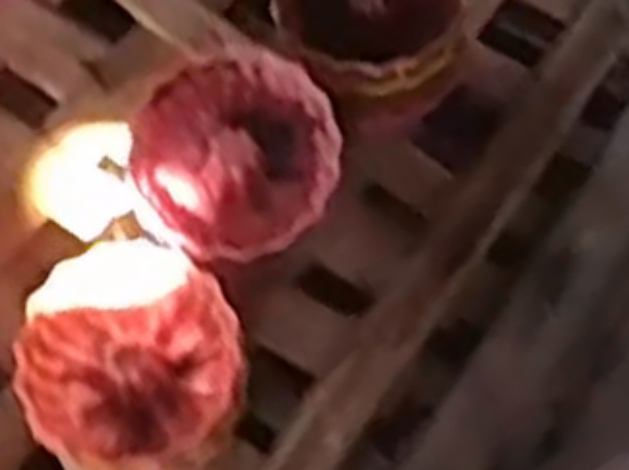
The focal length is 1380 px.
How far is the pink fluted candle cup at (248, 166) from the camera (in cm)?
42.6
